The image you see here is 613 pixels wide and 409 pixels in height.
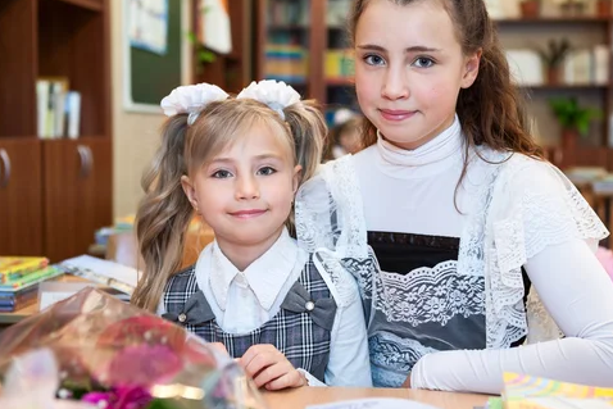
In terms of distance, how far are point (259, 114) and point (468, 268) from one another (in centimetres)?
45

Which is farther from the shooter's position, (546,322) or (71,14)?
(71,14)

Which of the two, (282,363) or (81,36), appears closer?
(282,363)

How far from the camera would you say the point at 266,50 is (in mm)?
7205

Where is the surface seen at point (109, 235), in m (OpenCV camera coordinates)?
(-0.60, 0.09, 2.66)

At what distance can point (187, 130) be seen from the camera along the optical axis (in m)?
1.62

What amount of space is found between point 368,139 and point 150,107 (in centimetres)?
325

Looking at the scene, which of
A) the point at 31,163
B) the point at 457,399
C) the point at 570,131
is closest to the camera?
the point at 457,399

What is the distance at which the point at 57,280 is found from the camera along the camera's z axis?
83.0 inches

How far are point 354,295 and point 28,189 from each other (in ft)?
6.63

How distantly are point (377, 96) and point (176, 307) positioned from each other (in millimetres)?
504

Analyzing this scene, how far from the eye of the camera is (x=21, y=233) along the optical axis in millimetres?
3183

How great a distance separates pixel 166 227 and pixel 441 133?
543mm

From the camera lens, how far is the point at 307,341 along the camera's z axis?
4.85ft

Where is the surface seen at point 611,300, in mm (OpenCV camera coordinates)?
(453, 143, 1285)

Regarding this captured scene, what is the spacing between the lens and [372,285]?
1.60 m

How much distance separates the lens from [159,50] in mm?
4942

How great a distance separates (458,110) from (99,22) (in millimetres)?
2735

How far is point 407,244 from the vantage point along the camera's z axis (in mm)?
1558

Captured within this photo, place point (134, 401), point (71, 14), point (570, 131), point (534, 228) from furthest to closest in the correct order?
point (570, 131) → point (71, 14) → point (534, 228) → point (134, 401)

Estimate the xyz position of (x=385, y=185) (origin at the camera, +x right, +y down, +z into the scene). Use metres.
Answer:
(0.15, -0.04, 1.61)

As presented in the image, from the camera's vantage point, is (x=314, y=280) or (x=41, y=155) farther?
(x=41, y=155)

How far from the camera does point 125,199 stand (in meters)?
4.46
